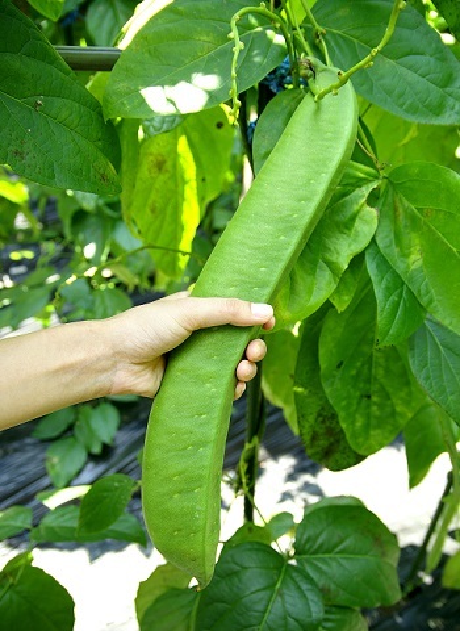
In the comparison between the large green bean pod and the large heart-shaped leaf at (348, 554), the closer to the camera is the large green bean pod.
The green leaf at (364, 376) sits 93.8 cm from the camera.
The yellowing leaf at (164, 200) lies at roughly 101.0 cm from the camera.
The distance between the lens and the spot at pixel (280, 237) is 77.7 cm.
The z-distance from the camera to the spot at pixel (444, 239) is 81.3 cm.
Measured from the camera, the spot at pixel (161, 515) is 78.5 cm away.
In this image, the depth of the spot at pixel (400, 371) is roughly 94.9 cm.
